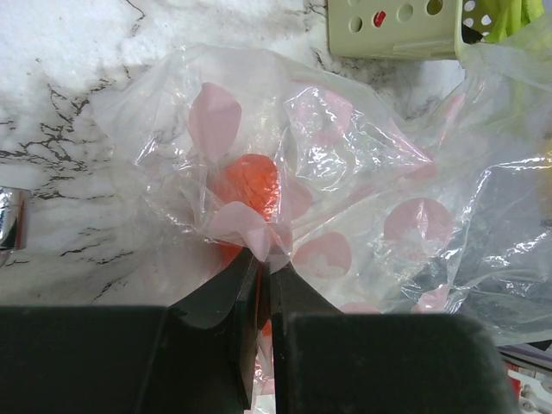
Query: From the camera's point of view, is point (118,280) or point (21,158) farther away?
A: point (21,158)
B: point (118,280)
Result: B
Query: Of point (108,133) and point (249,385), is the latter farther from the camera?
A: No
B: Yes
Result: A
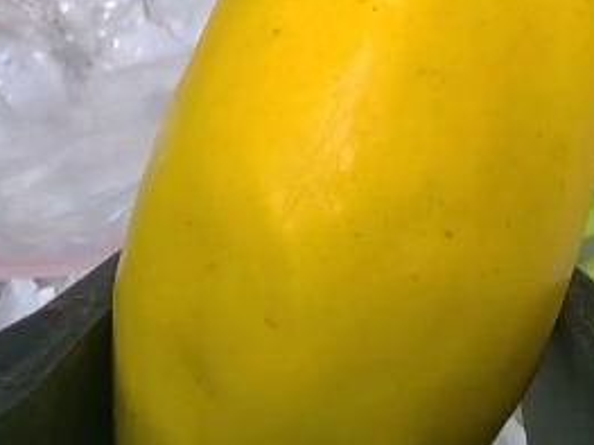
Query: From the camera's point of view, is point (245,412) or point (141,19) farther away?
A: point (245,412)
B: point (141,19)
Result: B
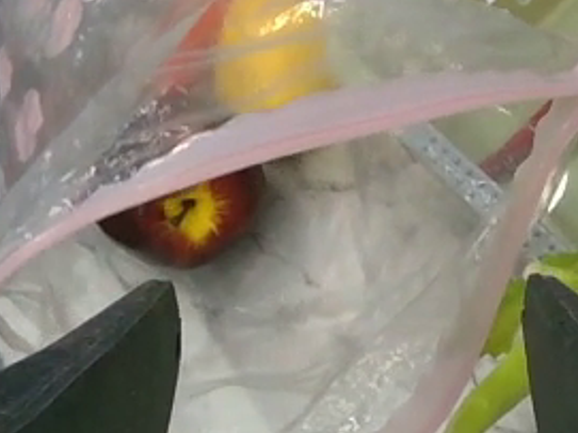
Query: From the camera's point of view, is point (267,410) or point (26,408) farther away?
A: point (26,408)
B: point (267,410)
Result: B
